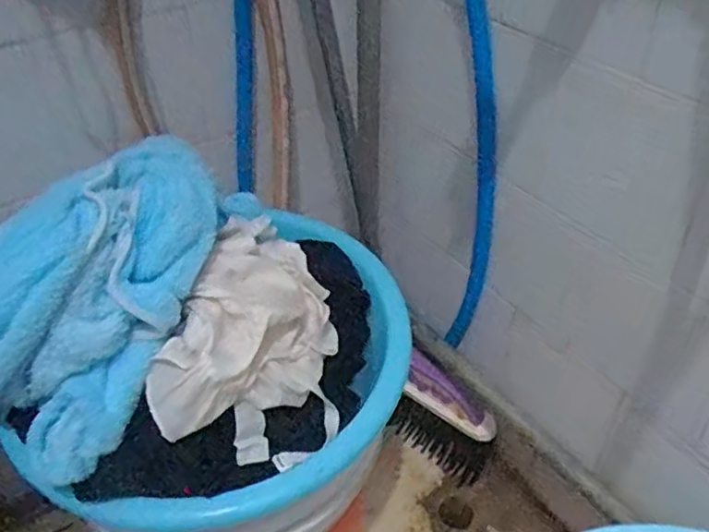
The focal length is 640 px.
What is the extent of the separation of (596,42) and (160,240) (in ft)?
1.204

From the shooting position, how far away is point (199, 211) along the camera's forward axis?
475 millimetres

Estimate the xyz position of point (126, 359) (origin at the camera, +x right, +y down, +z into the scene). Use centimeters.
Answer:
(-15.4, 6.4, 43.6)

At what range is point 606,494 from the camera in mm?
677

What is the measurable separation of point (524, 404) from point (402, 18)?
18.12 inches

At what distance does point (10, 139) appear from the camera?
681mm

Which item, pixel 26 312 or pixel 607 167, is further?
pixel 607 167

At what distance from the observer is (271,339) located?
0.483 m

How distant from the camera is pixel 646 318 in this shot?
575 mm

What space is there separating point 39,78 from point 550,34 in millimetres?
497

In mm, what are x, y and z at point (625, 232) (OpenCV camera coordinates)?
(238, -30, 564)

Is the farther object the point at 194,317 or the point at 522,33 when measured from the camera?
the point at 522,33

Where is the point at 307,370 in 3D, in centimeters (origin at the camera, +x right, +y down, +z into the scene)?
(-3.7, 8.3, 50.9)

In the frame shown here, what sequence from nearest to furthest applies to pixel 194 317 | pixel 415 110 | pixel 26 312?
1. pixel 26 312
2. pixel 194 317
3. pixel 415 110

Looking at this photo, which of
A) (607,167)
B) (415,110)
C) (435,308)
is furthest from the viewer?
(435,308)

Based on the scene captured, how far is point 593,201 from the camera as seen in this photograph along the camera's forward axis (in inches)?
22.83

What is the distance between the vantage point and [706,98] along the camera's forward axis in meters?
0.450

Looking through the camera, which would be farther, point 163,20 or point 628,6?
point 163,20

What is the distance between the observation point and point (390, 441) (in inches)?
36.67

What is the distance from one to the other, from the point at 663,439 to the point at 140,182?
0.519 meters

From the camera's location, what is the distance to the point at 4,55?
1.894ft

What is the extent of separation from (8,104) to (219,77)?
228 mm

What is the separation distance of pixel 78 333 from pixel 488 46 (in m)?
0.429
